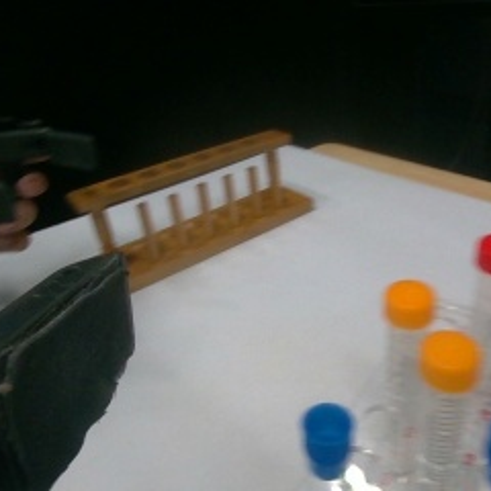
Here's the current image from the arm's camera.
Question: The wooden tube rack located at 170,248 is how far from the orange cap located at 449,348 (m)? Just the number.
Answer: 0.342

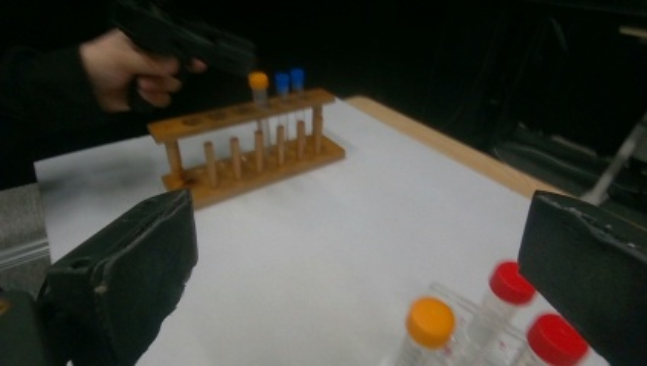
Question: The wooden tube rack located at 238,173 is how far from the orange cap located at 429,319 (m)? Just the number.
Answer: 0.300

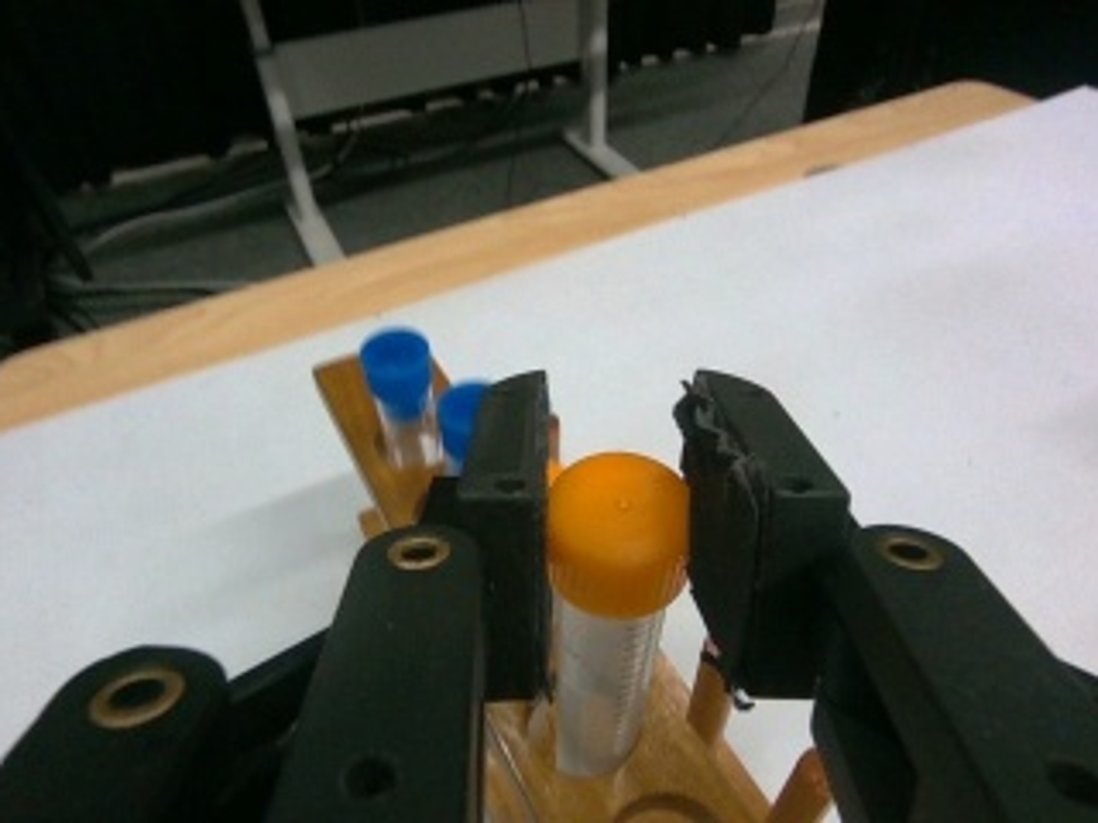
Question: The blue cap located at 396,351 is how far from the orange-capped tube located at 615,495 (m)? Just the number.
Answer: 0.104

